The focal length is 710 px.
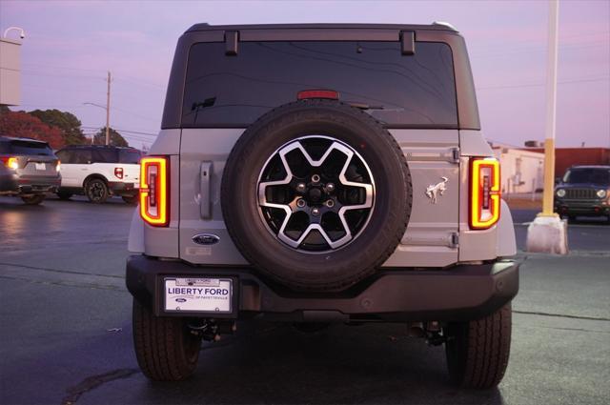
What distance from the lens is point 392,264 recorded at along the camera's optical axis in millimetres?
3762

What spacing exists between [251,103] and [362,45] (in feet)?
2.31

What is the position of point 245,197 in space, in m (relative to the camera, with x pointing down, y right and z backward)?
(-0.02, -0.29, -3.48)

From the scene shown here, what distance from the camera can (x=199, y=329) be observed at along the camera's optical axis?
13.4ft

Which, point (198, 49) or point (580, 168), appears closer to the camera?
point (198, 49)

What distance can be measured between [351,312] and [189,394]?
1.14 metres

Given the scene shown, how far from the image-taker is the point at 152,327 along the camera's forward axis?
161 inches

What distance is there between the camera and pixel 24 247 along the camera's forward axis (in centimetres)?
1084

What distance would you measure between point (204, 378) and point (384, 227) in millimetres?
1704

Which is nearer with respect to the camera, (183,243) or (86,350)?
(183,243)

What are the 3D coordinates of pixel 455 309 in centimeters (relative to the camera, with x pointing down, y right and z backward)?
(55, 77, -364)

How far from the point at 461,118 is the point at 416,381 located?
1648 millimetres

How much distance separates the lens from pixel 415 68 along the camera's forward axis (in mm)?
3961

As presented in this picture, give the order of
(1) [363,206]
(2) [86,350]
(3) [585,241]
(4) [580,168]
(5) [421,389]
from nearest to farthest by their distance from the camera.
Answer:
(1) [363,206], (5) [421,389], (2) [86,350], (3) [585,241], (4) [580,168]

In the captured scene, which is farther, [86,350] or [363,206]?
[86,350]

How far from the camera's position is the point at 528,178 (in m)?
60.9

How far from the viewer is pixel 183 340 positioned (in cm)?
424

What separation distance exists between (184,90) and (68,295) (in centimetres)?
383

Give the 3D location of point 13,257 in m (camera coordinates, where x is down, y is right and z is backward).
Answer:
(0.75, -3.95, -9.67)

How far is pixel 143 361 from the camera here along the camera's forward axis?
4.17 meters

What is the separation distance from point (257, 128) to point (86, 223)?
1260 centimetres

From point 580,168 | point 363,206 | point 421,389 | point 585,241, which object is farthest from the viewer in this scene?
point 580,168

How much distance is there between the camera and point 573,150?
58.0 meters
